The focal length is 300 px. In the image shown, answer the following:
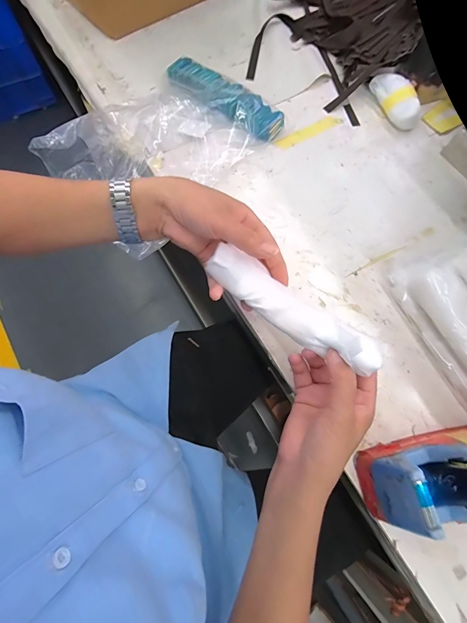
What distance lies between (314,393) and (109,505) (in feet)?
0.74

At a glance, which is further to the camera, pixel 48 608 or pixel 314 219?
pixel 314 219

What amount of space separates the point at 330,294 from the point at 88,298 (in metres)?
1.08

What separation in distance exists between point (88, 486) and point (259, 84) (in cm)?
67.5

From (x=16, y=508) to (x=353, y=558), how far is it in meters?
0.53

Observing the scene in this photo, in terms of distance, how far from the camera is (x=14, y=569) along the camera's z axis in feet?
0.53

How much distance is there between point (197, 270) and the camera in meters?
1.32

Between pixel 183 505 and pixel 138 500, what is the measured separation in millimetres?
71

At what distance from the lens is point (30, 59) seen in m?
1.26

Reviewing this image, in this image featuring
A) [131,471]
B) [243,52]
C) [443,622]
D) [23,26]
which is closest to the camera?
[131,471]

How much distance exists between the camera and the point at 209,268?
1.045ft

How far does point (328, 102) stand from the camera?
1.853 feet

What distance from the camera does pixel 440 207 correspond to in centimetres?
50.3

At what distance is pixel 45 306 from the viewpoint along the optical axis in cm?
117.1

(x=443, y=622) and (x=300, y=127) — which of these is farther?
(x=300, y=127)

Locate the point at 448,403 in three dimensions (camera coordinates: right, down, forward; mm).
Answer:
(282, 121, 389)

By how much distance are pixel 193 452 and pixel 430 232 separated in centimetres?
50.6

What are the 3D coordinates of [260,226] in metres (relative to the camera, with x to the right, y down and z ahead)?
(0.030, -0.095, 0.332)

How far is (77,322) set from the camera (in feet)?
4.04

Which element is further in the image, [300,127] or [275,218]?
[300,127]

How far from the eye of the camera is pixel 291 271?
43.8 cm

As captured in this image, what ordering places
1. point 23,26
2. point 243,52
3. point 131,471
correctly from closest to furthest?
1. point 131,471
2. point 243,52
3. point 23,26

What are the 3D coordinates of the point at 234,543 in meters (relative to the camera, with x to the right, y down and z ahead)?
(0.001, 0.312, 0.399)
